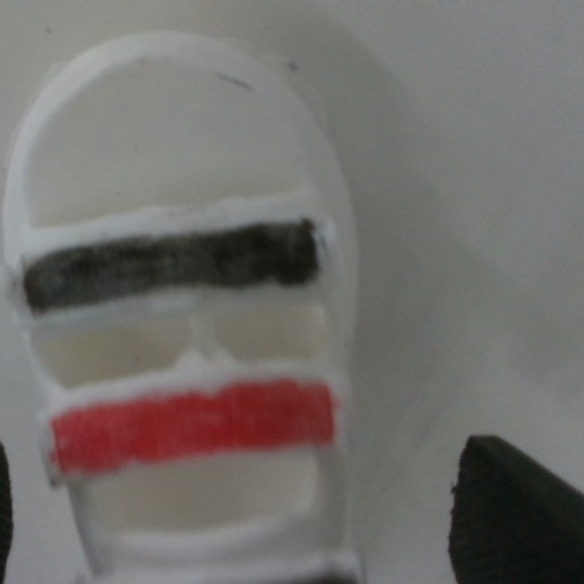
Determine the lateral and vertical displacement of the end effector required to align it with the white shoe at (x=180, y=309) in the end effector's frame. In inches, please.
Adjust 0.3 in left and 1.5 in up.
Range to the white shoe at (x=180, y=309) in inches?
Depth: 3.5 in.
